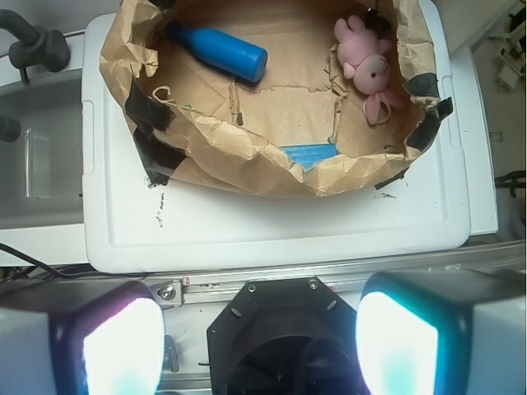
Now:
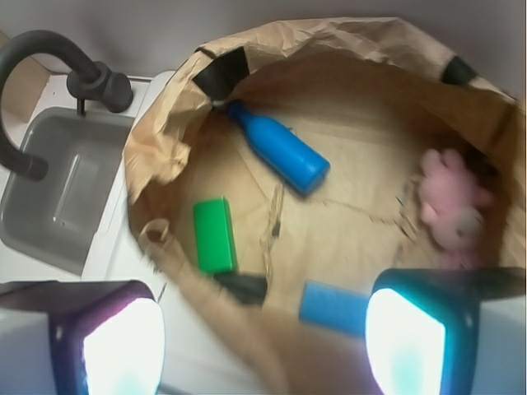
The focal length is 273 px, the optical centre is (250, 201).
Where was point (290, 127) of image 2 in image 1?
[226, 33]
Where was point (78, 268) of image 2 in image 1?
[77, 212]
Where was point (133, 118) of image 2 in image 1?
[79, 68]
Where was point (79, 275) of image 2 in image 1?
[80, 216]
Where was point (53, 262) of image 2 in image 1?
[51, 216]
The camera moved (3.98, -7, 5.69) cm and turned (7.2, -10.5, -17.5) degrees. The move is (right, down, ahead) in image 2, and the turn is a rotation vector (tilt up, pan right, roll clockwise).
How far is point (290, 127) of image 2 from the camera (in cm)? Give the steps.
In image 1: (226, 33)
Lens distortion: too large to triangulate
Estimated depth ≈ 26.4 cm
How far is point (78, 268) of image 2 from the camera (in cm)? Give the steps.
In image 1: (77, 212)
Lens distortion: too large to triangulate
Estimated depth ≈ 27.5 cm
